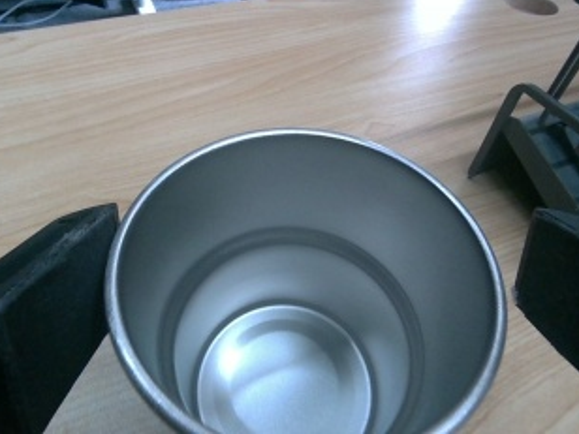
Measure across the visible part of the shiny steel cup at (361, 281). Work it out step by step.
Real size ≈ 7.9 cm
Edge pixels: (106, 281), (500, 281)
Size in pixels = 500 - 106 = 394 px
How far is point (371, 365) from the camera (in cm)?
11.0
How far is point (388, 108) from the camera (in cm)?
25.8
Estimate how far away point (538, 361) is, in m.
0.16
